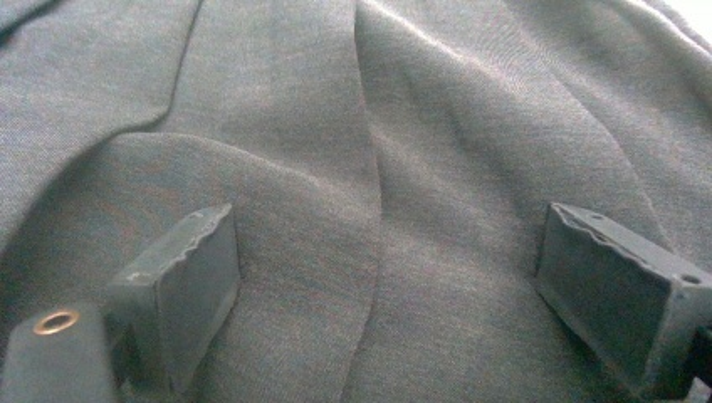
Operator: What is the distance between the camera and pixel column 272, row 346? Answer in cm.
Robot: Roughly 8.6 centimeters
Operator: What's the depth to pixel column 172, row 151? Answer in cm.
Robot: Roughly 10.8 centimeters
Operator: Distance of pixel column 709, row 234 from the lens? Answer in cm.
Robot: Roughly 9.7 centimeters
Operator: What's the distance from my viewpoint to pixel column 346, row 324? Answer in cm.
Robot: Roughly 8.9 centimeters
Operator: What's the depth of pixel column 219, row 291 in this frame? Answer in cm.
Robot: Roughly 8.1 centimeters
Operator: the depth at pixel column 455, row 98? Answer in cm.
Robot: Roughly 12.0 centimeters
Operator: Tell me the distance from the viewpoint to pixel column 435, row 86. Answer in cm.
Robot: Roughly 12.5 centimeters
